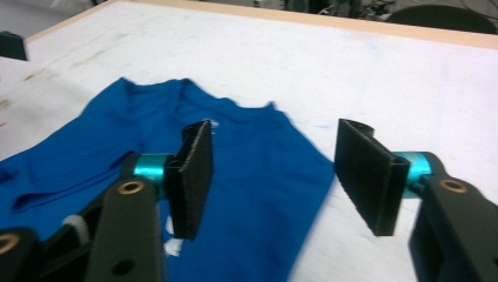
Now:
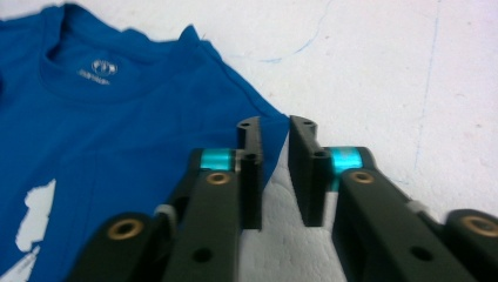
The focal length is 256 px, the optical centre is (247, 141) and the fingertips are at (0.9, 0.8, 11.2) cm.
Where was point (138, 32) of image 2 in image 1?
[230, 100]
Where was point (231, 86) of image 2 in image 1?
[301, 142]
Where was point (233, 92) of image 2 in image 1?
[302, 146]
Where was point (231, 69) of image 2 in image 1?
[298, 129]
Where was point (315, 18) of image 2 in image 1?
[352, 99]
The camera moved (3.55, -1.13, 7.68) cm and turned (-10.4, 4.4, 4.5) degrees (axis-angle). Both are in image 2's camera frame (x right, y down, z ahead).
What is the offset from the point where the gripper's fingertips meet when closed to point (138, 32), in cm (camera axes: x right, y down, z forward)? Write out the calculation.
Same point in image 1: (230, 100)
Lens distortion: small
With the camera's turn undone = (230, 100) rotated by (10.4, -4.4, -4.5) degrees = (204, 52)
Shift in x = 204 - 138 = 66 px
Pixels from centre = 204 - 247 = -43 px
Depth = (focal length × move right - pixels from centre × move ahead) / shift = (256 × 3.55 - (-43) × 7.68) / 66 = (908.8 - (-330.24)) / 66 = 1239.04 / 66 = 18.8 cm
Right of the camera ≈ -8.2 cm
Down from the camera ≈ -8.1 cm
From the fingertips = (right, down, depth) - fingertips = (-8.2, -8.1, 18.8) - (0.9, 0.8, 11.2) = (-9.1, -8.9, 7.6) cm
Would the fingertips close on that exact spot? no
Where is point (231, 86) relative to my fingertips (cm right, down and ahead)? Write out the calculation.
Same point in image 1: (301, 142)
Lens distortion: small
With the camera's turn undone = (301, 142) rotated by (10.4, -4.4, -4.5) degrees = (280, 92)
Shift in x = 280 - 231 = 49 px
Pixels from centre = 280 - 247 = 33 px
Depth = (focal length × move right - pixels from centre × move ahead) / shift = (256 × 3.55 - 33 × 7.68) / 49 = (908.8 - 253.44) / 49 = 655.36 / 49 = 13.4 cm
Right of the camera = (x - centre x) × depth / focal length = (231 - 247) × 13.4 / 256 = -0.8 cm
Down from the camera = (y - centre y) × depth / focal length = (86 - 141) × 13.4 / 256 = -2.9 cm
From the fingertips = (right, down, depth) - fingertips = (-0.8, -2.9, 13.4) - (0.9, 0.8, 11.2) = (-1.7, -3.7, 2.2) cm
Would the fingertips close on that exact spot? no
